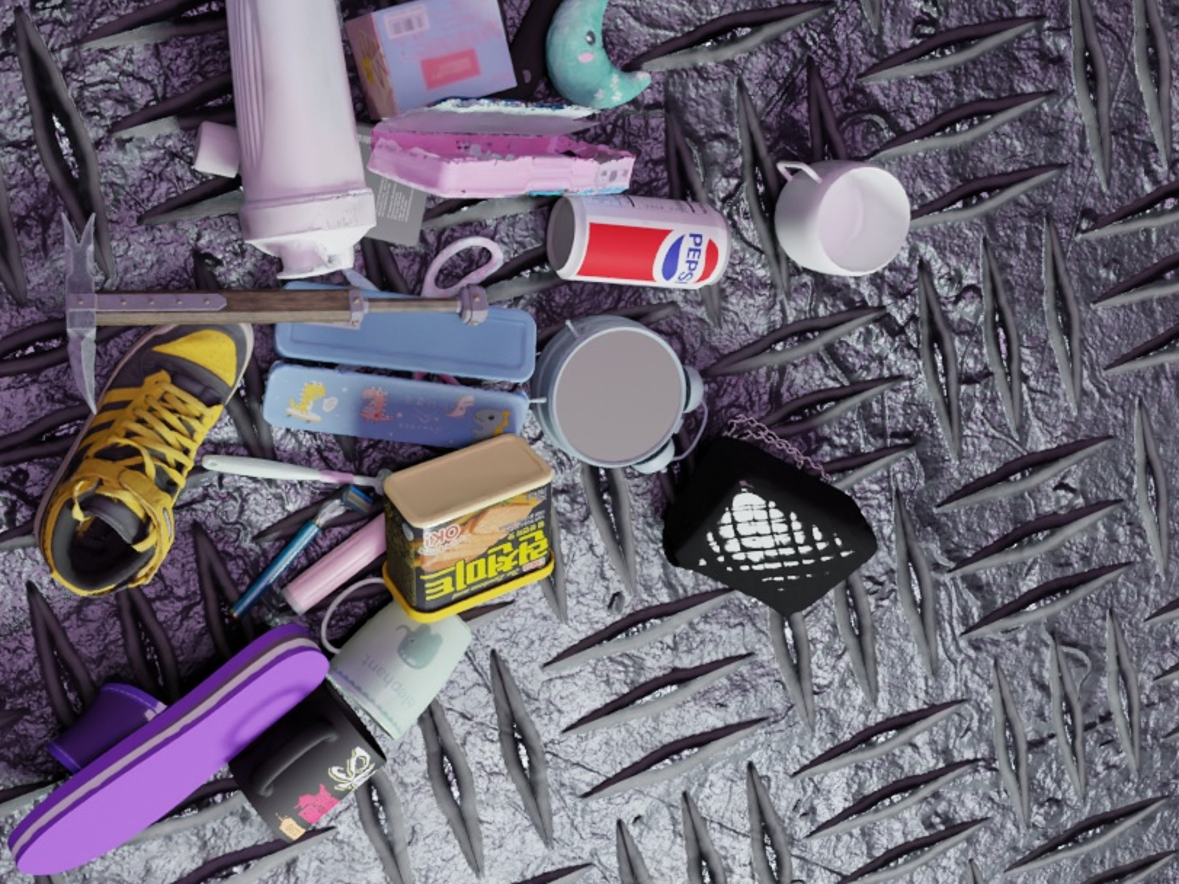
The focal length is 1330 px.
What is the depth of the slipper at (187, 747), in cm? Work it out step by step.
Opposite edges: (17, 869), (317, 648)
Real size across the line of sight ~ 28.6 cm
Apparent size = sqrt((317 - 17)**2 + (869 - 648)**2) = 373 px
Depth = focal length * real size / apparent size = 1330 * 28.6 / 373 = 102.0 cm
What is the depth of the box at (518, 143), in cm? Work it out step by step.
Opposite edges: (369, 158), (635, 158)
Real size across the line of sight ~ 19.0 cm
Apparent size = 635 - 369 = 266 px
Depth = focal length * real size / apparent size = 1330 * 19.0 / 266 = 95.0 cm
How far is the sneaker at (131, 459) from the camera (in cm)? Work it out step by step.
Opposite edges: (193, 325), (79, 595)
Real size across the line of sight ~ 21.2 cm
Apparent size = sqrt((193 - 79)**2 + (595 - 325)**2) = 293 px
Depth = focal length * real size / apparent size = 1330 * 21.2 / 293 = 96.2 cm
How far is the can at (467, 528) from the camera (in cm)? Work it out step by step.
Opposite edges: (468, 446), (467, 609)
Real size across the line of sight ~ 12.7 cm
Apparent size = sqrt((468 - 467)**2 + (609 - 446)**2) = 163 px
Depth = focal length * real size / apparent size = 1330 * 12.7 / 163 = 103.6 cm
